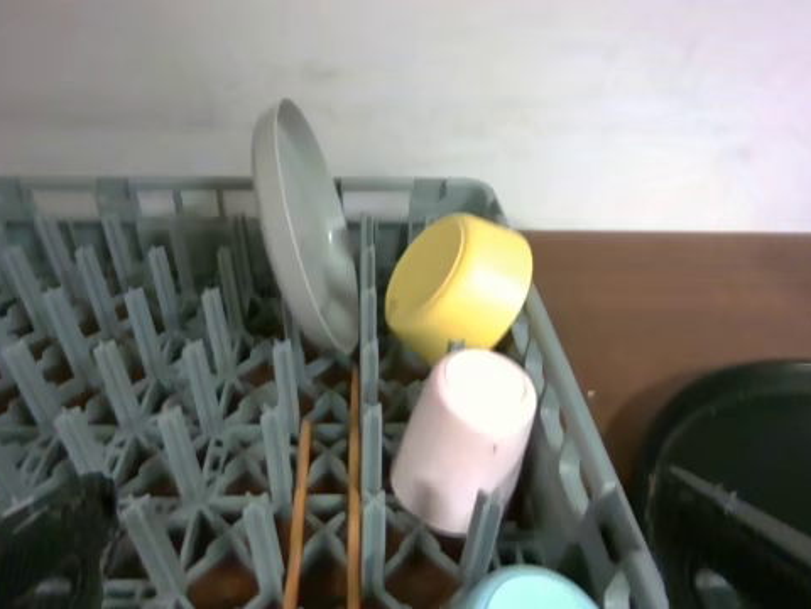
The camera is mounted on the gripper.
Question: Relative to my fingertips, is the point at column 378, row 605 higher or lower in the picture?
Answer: Lower.

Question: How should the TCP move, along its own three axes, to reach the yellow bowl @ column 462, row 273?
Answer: Right: 1.9 inches; down: 2.5 inches; forward: 10.0 inches.

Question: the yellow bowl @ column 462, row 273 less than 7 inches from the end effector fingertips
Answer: No.

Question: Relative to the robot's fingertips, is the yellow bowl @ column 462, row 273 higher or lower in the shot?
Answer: Higher.

